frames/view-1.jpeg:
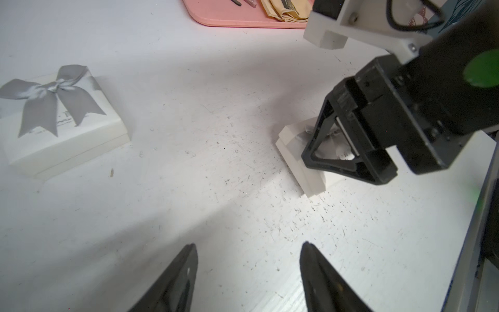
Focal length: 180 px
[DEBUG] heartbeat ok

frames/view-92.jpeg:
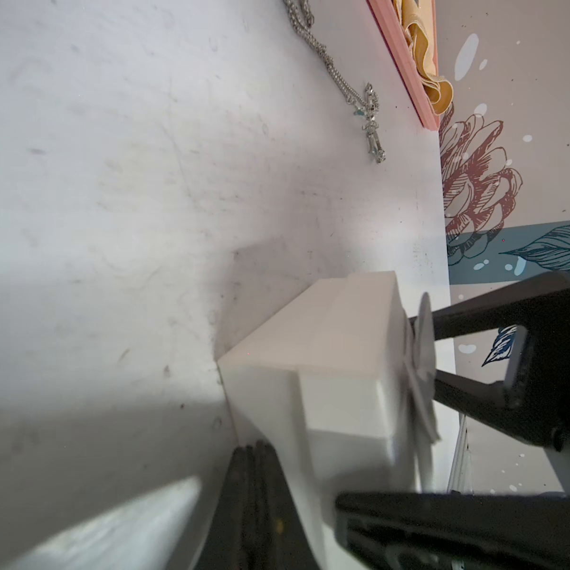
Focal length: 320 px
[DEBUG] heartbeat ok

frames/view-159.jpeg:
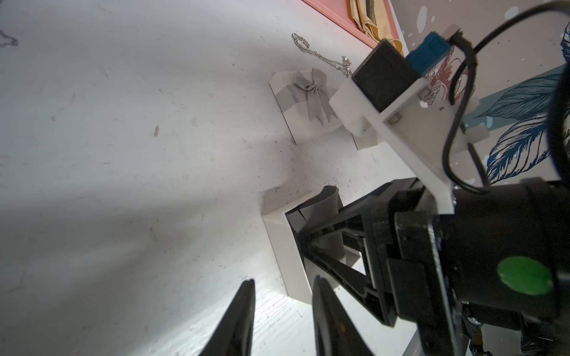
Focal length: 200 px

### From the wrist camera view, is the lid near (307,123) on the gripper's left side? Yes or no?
No

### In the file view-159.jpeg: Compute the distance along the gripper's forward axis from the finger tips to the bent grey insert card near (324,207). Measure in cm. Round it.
7 cm

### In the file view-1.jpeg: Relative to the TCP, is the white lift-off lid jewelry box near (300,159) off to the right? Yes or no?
Yes

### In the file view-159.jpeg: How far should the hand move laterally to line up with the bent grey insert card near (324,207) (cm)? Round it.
3 cm right

